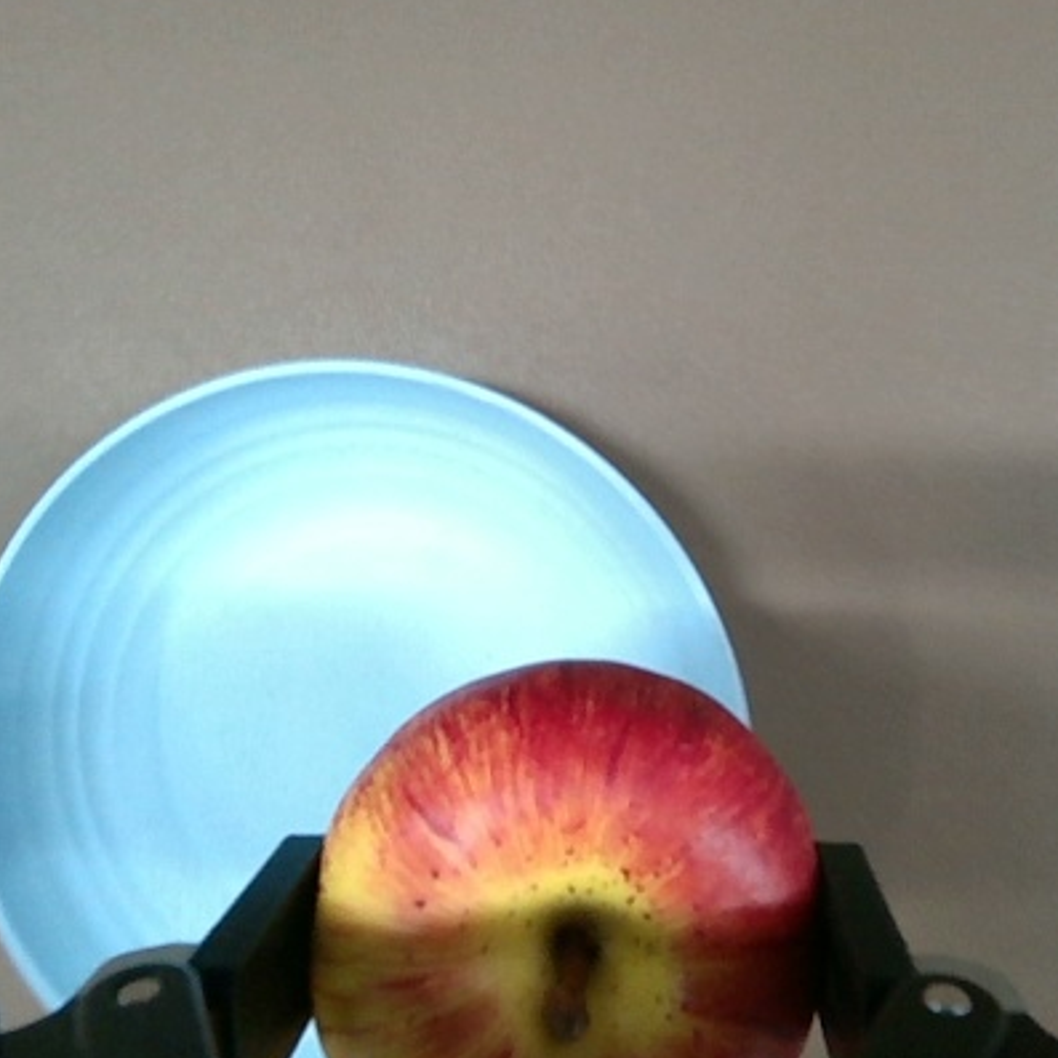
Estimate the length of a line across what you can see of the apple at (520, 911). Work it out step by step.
Actual size ≈ 6.3 cm
Edge pixels: (318, 911), (811, 911)
Size in the image = 811 - 318 = 493 px
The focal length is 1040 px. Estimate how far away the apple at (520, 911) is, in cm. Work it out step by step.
Distance = focal length × actual size / size in the image = 1040 × 6.3 / 493 = 13.3 cm
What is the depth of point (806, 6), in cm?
25.7
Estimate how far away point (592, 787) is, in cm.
12.5
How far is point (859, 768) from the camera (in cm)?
26.7
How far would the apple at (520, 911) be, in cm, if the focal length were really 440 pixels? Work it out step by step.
Distance = focal length × actual size / size in the image = 440 × 6.3 / 493 = 5.6 cm
